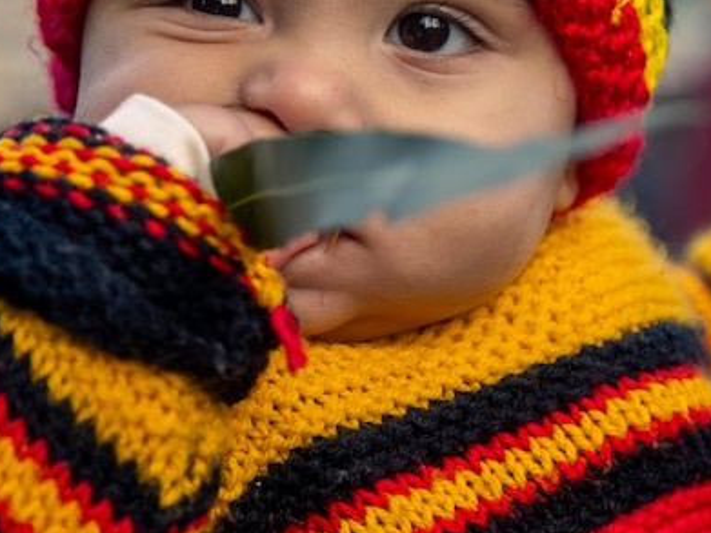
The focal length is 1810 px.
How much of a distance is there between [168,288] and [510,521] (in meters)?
0.33

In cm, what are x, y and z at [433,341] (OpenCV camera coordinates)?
(6, 6, 140)

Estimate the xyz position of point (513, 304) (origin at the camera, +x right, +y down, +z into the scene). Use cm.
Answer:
(13, 3, 143)

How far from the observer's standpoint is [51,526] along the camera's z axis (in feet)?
3.79

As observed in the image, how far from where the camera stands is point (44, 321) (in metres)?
1.18

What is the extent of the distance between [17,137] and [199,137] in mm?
123

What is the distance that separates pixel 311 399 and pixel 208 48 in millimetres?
271

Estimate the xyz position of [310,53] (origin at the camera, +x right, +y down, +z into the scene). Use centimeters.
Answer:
(-3, -15, 131)

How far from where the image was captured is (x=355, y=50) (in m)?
1.33

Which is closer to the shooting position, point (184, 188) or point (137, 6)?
point (184, 188)

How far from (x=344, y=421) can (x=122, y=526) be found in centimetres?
23

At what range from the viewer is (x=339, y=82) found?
1.30 meters

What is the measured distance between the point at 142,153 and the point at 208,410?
177mm

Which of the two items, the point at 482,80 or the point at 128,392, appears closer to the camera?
the point at 128,392

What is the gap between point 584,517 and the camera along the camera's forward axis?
1346 millimetres

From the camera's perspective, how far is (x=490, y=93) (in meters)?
1.38

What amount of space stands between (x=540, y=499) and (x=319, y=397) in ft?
0.59

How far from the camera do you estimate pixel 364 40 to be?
1333mm

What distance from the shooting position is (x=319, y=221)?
3.60 ft

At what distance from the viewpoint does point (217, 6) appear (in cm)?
136

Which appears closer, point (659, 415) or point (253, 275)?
point (253, 275)
